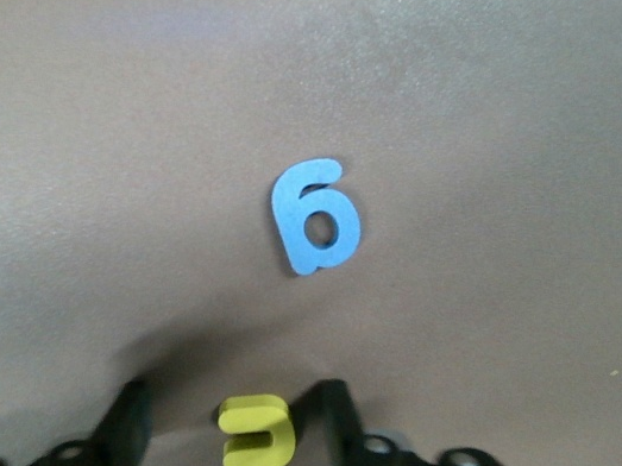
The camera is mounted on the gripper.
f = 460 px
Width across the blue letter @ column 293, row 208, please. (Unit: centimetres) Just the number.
2.3
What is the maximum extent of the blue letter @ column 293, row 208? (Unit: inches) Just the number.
1.3
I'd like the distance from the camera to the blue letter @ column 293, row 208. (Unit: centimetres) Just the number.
13.8
